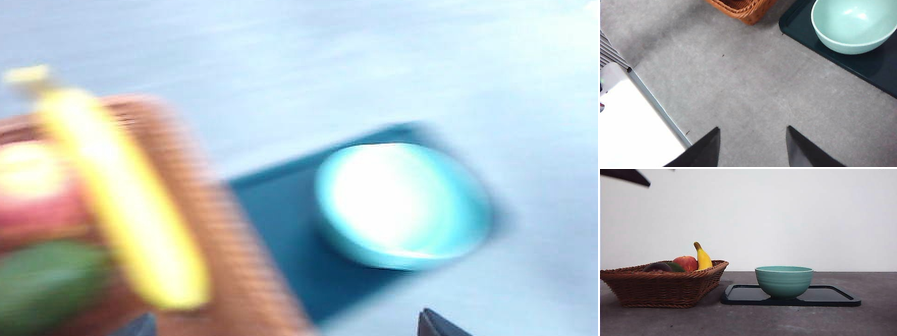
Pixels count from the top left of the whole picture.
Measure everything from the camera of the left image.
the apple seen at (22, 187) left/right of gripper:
left
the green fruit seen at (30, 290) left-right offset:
left: 15.4 cm
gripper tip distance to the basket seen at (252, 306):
18.8 cm
